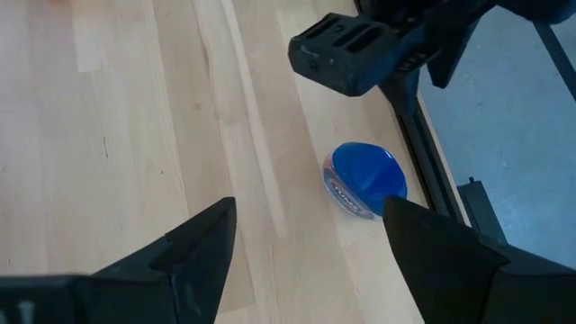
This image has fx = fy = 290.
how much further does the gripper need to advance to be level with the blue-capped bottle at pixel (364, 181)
9.5 centimetres forward.
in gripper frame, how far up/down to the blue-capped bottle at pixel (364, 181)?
It's 3.2 centimetres down in the gripper's frame.
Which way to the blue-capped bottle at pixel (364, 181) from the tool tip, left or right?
Looks like right.
